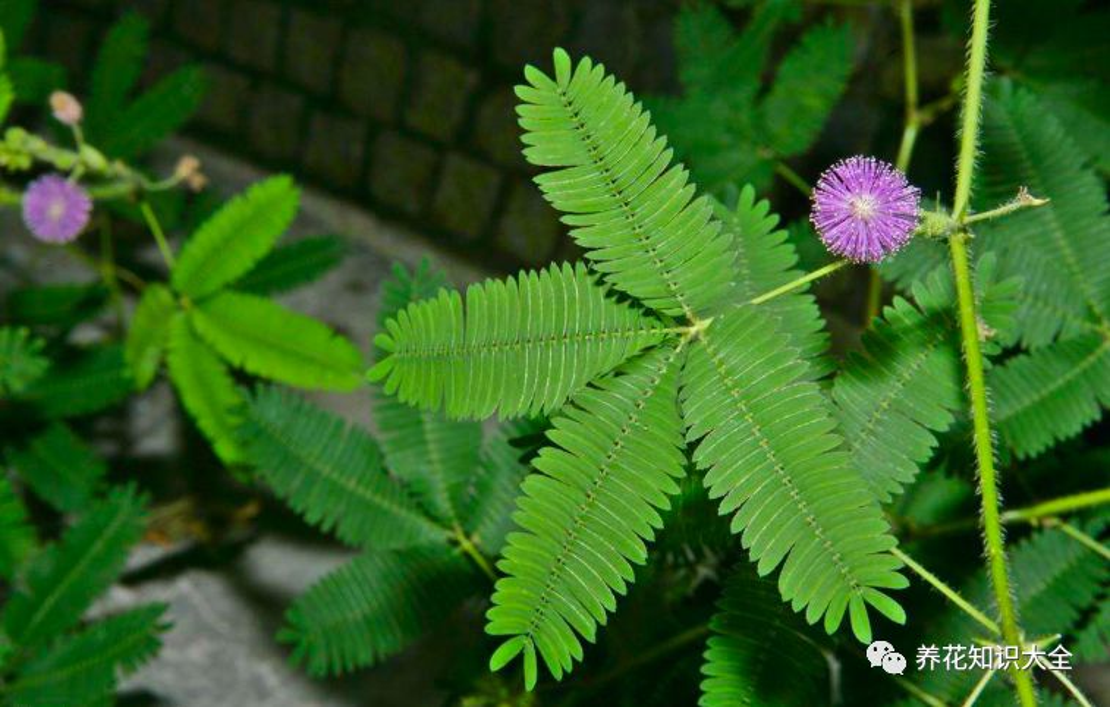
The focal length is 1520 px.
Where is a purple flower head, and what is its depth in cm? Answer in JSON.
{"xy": [864, 209], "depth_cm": 26.3}
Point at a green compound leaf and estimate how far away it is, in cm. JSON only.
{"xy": [591, 511], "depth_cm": 27.6}
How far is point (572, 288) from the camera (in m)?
0.290
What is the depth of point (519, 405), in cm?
28.3
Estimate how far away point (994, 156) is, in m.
0.384
